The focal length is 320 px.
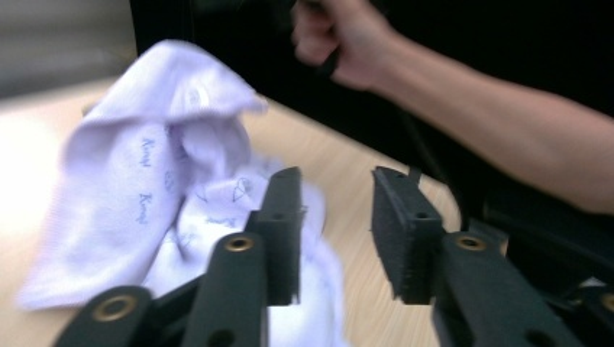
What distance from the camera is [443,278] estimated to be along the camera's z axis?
0.226 ft

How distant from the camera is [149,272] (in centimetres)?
26.3

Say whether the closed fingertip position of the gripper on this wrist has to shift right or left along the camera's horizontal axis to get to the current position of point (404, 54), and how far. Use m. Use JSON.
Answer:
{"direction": "right", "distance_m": 0.080}

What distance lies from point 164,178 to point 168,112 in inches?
2.39

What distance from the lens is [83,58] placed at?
167.1 centimetres

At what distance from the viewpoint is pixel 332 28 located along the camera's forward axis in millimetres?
298

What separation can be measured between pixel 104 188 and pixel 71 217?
33 mm

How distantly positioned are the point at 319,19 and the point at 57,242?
0.960 feet

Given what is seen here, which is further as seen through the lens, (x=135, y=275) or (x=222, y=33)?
(x=222, y=33)

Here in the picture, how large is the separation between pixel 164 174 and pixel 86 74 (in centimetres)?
187.0

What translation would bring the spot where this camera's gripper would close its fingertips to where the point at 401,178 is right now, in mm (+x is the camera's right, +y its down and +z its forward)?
(20, -6, -16)

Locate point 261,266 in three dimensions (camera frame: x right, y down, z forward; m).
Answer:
(-0.009, 0.019, 0.062)

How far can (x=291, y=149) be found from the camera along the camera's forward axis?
0.487 metres

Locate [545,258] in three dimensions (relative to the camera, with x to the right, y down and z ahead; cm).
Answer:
(31.5, 11.2, 41.3)

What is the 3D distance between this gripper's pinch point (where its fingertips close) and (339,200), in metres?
0.312

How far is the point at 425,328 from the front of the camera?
0.302 m

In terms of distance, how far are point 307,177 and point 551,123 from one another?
278 millimetres

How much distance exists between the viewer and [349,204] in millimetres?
420

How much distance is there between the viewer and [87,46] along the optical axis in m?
1.540

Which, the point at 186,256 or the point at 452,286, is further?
the point at 186,256

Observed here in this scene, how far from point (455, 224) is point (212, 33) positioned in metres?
1.318

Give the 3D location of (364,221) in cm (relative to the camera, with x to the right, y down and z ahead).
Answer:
(7.2, 6.1, 40.0)

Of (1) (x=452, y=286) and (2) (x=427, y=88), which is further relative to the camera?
(2) (x=427, y=88)

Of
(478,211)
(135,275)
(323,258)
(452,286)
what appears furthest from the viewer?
(478,211)

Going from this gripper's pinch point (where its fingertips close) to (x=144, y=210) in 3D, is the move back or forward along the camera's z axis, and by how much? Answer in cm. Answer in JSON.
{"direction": "forward", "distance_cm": 15.7}

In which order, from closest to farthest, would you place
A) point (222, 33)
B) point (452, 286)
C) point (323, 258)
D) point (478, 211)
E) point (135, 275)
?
point (452, 286) < point (135, 275) < point (323, 258) < point (478, 211) < point (222, 33)

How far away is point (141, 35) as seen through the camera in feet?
4.316
